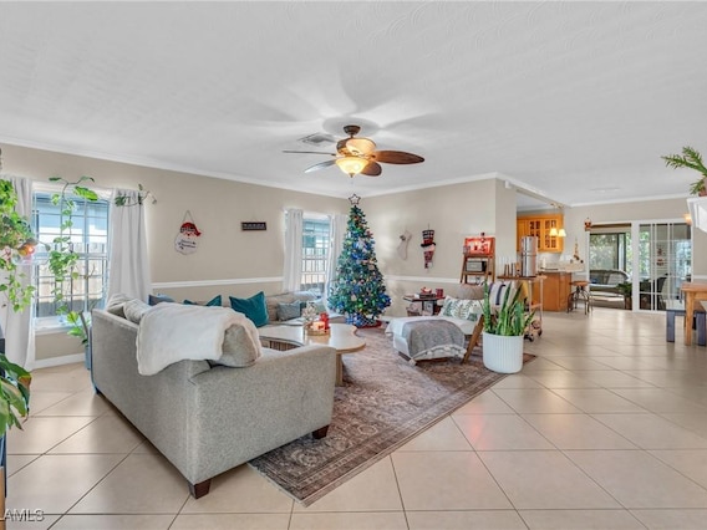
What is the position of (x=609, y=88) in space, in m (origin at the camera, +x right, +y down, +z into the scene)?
(1.97, -1.35, 2.83)

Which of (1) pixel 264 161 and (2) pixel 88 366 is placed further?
(1) pixel 264 161

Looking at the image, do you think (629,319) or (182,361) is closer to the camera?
(182,361)

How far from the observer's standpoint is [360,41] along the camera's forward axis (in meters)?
2.21

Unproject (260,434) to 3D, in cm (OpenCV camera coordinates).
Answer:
(-56, 102, 223)

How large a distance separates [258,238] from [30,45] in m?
3.95

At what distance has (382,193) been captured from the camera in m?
7.23

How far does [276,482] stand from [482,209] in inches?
193

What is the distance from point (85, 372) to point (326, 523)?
366 centimetres

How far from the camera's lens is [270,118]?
11.2ft

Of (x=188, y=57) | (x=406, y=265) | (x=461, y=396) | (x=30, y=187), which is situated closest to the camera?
(x=188, y=57)

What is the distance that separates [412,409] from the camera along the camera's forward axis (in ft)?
10.2

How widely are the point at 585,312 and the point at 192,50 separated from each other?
862 centimetres

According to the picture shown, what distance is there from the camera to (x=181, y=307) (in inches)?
87.5

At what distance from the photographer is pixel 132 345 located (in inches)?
101

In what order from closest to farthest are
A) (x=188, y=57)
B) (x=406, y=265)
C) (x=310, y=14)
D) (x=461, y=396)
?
1. (x=310, y=14)
2. (x=188, y=57)
3. (x=461, y=396)
4. (x=406, y=265)

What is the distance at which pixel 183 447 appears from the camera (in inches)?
79.5

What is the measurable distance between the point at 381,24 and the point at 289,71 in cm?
78

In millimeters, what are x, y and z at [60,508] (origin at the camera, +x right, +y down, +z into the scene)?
(-1523, 1265, 1934)

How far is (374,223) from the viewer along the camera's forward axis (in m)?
7.46

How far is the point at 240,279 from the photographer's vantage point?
5.92m

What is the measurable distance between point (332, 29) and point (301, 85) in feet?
2.34

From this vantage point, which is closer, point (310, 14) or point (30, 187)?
point (310, 14)
